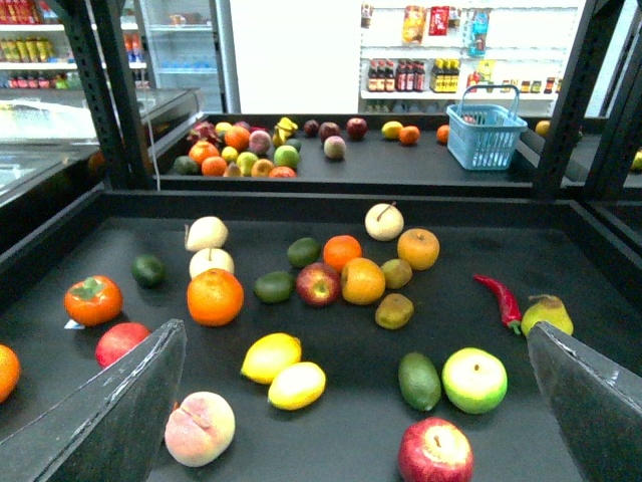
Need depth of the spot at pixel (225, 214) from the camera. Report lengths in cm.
Measured from the camera, the spot at pixel (225, 214) is 103.1 cm away.
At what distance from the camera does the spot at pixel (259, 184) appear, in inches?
Looking through the camera, the spot at pixel (259, 184) is about 43.8 in away.
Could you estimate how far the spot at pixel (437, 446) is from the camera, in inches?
Measured from the camera, the spot at pixel (437, 446) is 17.5 in away.
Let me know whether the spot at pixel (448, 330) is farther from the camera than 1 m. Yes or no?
no
